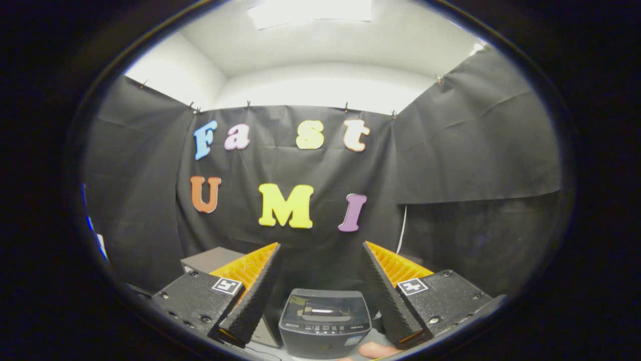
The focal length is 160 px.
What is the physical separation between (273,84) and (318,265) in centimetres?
84.1

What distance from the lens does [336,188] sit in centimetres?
50.0

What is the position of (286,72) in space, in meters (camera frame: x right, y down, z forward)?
(-0.176, -0.569, 0.545)

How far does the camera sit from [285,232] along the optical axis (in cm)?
48.6

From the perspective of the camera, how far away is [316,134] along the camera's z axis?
505mm

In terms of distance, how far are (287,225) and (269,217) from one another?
2.53 inches

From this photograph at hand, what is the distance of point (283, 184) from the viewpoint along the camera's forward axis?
49.3 centimetres

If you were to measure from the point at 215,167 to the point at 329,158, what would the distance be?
0.417 meters

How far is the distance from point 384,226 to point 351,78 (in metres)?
0.697

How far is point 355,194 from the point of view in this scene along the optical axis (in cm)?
50.5

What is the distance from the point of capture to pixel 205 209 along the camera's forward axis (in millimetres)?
474

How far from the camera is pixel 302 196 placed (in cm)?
49.3

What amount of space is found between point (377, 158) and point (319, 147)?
192mm

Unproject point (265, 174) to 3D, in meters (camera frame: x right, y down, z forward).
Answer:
(-0.191, -0.030, 0.490)

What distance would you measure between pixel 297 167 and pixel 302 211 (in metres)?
0.158

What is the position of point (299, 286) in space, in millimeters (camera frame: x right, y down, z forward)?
(-97, 442, 477)

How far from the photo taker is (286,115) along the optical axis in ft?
1.658

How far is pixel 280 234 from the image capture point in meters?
0.485
